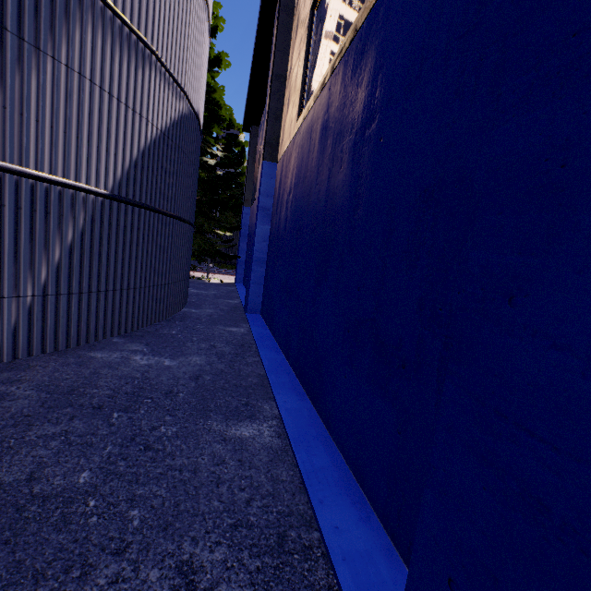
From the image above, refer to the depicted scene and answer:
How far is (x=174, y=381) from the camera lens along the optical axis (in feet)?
14.6

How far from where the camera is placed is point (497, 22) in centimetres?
172

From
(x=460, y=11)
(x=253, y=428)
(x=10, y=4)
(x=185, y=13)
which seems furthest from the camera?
(x=185, y=13)

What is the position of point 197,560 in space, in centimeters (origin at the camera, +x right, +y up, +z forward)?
(-65, -175, 196)

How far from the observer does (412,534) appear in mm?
2004

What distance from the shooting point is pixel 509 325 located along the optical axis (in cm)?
95

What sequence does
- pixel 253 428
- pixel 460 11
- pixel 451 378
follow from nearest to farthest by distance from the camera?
pixel 451 378 → pixel 460 11 → pixel 253 428

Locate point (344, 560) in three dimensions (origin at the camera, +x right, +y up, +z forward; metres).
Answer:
(0.34, -1.82, 2.03)

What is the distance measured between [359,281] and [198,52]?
9.00 m

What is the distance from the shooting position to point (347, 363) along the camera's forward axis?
3.21 meters

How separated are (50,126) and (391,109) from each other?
16.3 ft

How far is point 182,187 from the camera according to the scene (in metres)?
8.20

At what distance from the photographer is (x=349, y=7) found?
4.62 meters

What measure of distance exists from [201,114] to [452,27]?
9673 millimetres

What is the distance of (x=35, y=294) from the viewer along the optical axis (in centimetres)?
464

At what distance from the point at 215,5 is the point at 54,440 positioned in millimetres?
21245

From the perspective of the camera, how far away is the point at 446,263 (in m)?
1.93

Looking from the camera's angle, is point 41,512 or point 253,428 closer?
point 41,512

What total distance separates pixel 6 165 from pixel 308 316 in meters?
4.74

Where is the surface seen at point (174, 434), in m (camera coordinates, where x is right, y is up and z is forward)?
(-1.32, -1.52, 3.22)

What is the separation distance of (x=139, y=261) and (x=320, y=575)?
642 cm

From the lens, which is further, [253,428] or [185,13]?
[185,13]
